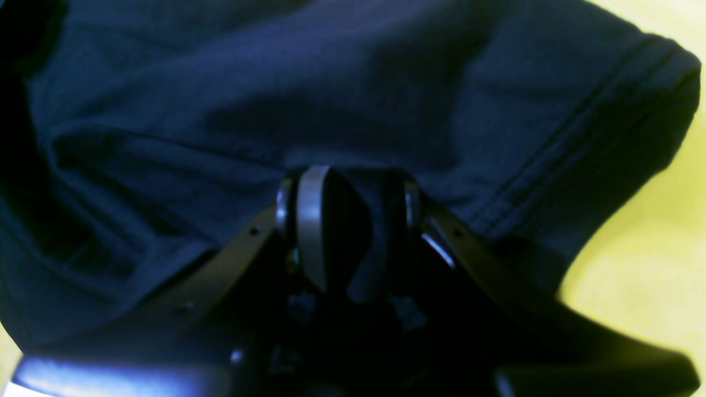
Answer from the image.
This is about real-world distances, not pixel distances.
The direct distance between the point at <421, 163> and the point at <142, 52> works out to 13.7 cm.
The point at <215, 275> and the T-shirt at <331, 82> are 7.8 cm apart.
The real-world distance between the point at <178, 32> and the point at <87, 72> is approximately 5.0 cm.
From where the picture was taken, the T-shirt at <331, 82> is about 11.1 cm away.
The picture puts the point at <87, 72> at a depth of 14.2 cm.
